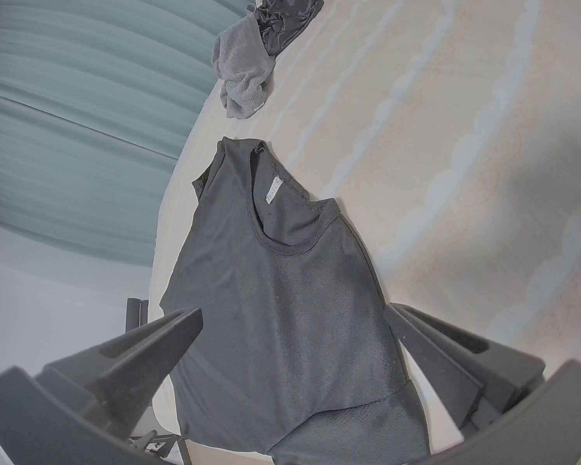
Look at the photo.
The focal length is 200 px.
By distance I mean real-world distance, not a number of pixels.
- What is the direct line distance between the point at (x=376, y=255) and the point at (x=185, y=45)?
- 1636mm
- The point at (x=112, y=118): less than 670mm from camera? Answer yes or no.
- No
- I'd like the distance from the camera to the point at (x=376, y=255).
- 131mm
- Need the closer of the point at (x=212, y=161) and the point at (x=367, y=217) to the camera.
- The point at (x=367, y=217)
